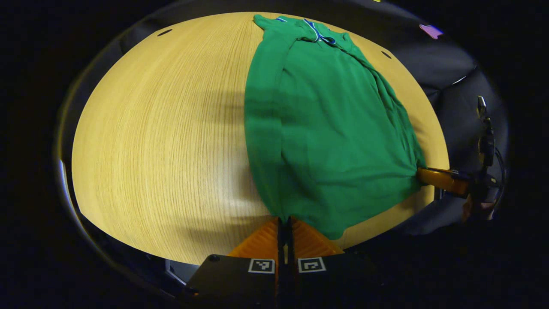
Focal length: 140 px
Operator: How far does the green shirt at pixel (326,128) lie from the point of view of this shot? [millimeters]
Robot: The green shirt at pixel (326,128) sits about 175 millimeters away.
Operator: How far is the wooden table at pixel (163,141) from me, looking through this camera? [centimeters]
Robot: The wooden table at pixel (163,141) sits about 12.8 centimeters away.
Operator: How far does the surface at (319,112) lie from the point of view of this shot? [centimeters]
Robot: That's 17.9 centimeters.
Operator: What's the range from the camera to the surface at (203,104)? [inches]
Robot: Looks like 6.0 inches.
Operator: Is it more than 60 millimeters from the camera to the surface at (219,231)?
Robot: yes
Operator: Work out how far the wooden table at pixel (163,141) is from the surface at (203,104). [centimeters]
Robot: About 7.5 centimeters.
